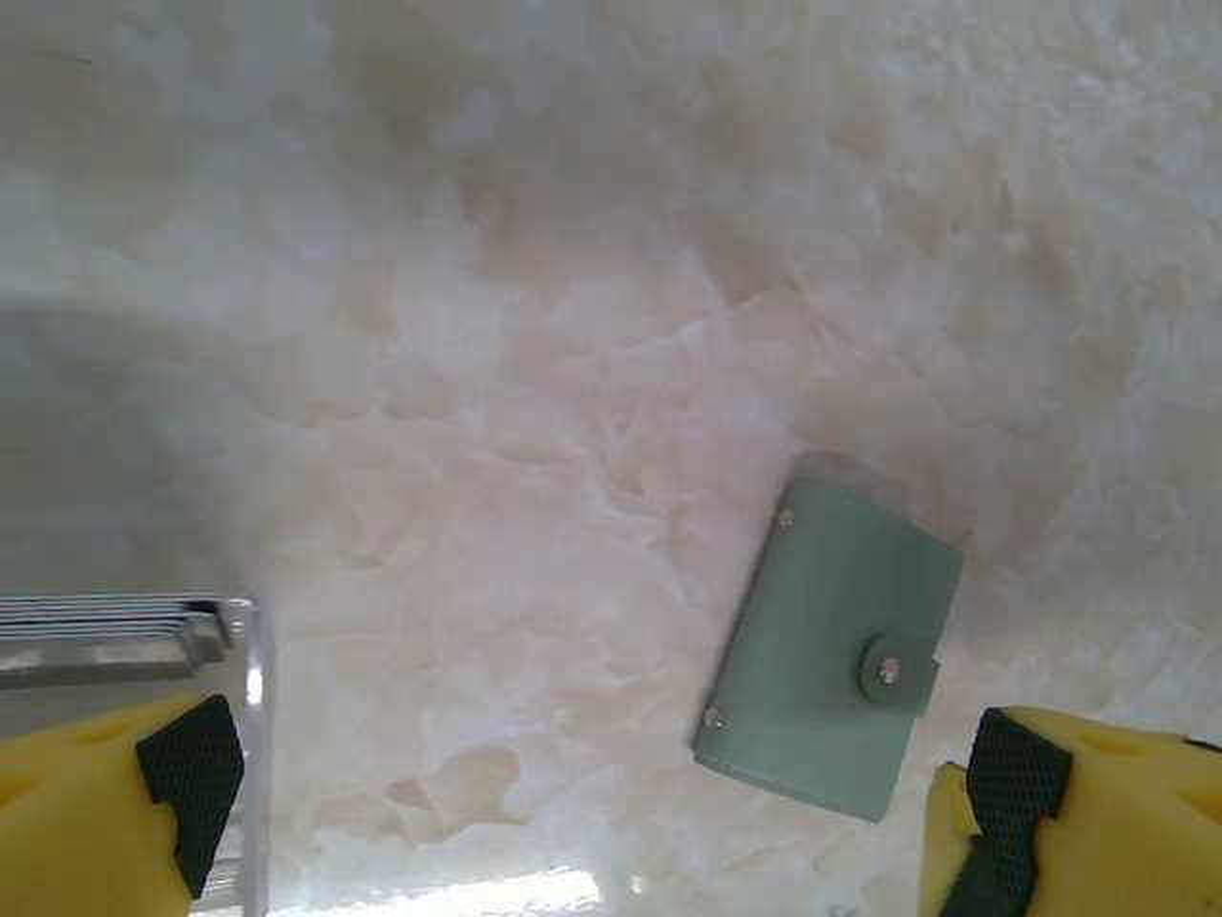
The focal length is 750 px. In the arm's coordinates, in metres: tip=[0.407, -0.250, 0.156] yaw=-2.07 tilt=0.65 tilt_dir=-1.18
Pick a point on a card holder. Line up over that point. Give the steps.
Card holder: pixel (829, 669)
Spot straight below the gripper: (397, 595)
Gap right in the picture ≈ 0.147 m
Gap up in the picture ≈ -0.032 m
Picture right, in the arm's axes = (cos(yaw), sin(yaw)) = (cos(-2.07), sin(-2.07)) = (-0.479, -0.878)
Picture up, in the arm's axes = (-sin(yaw), cos(yaw)) = (0.878, -0.479)
Move = gap right × picture right + gap up × picture up = 0.147 × (-0.479, -0.878) + (-0.032) × (0.878, -0.479) = (-0.099, -0.114) m
Target = tip + move = (0.407, -0.250) + (-0.099, -0.114) = (0.308, -0.364) m
Distance to move = √((-0.099)² + (-0.114)²) = 0.151 m
Lined up already (within 0.02 m)? 0.151 ≥ 0.02, so no
